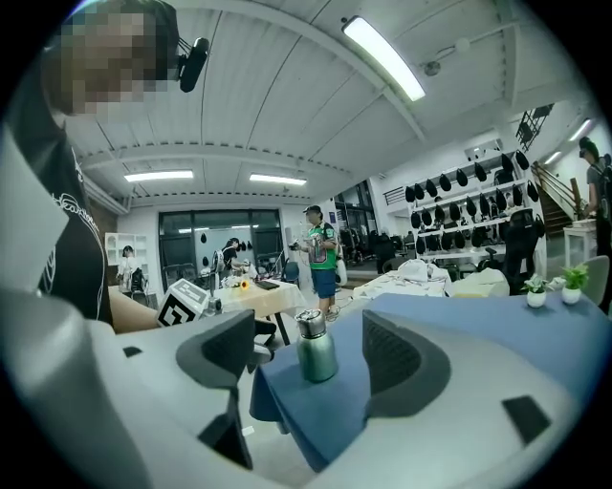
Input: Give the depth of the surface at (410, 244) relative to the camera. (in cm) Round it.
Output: 419 cm
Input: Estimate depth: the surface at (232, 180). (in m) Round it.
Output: 2.88 m
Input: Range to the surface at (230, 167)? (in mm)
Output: 2406 mm
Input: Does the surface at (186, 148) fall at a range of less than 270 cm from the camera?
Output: yes
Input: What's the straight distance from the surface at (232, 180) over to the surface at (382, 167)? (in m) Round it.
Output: 3.35 m
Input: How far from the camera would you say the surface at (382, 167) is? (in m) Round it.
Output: 2.82 m
